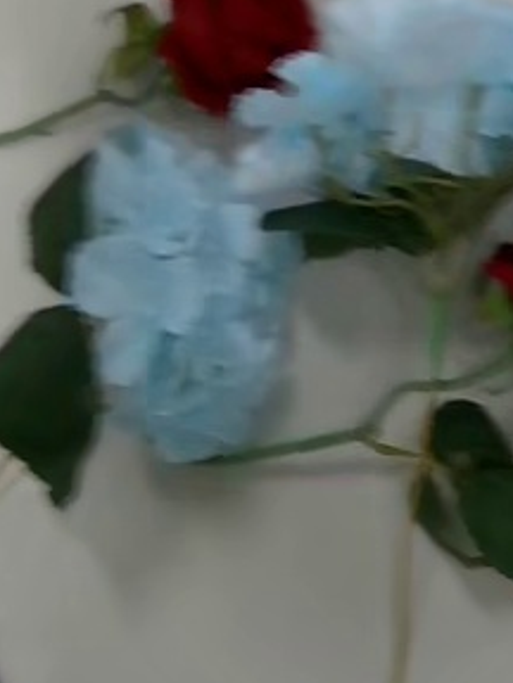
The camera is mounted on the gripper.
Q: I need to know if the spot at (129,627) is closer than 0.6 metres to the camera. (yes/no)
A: Yes
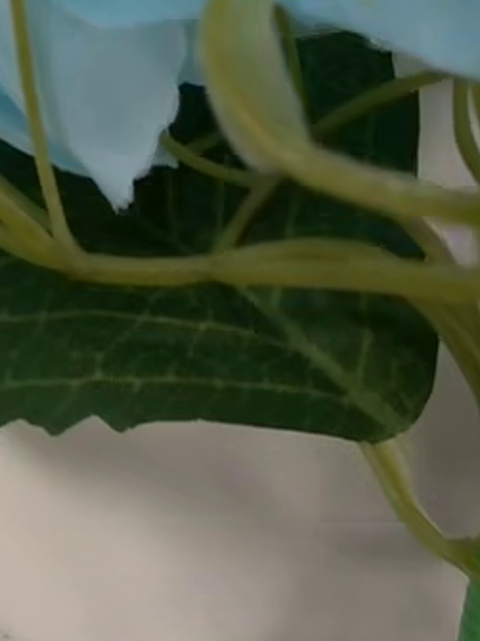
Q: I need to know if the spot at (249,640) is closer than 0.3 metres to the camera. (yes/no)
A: Yes
